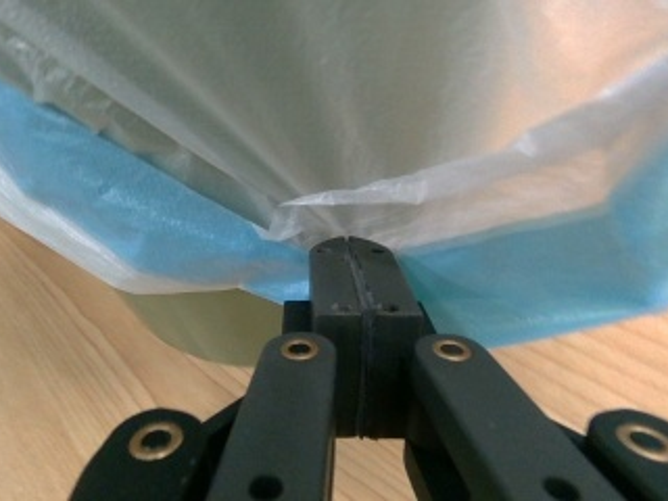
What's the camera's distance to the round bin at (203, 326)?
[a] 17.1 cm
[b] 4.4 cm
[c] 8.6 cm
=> a
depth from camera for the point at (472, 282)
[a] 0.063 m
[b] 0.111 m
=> b
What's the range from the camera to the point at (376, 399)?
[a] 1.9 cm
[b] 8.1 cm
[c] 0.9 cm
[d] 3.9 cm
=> b
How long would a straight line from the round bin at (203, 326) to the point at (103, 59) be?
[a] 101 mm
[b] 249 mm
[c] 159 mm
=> a
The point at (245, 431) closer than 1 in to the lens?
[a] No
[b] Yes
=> a
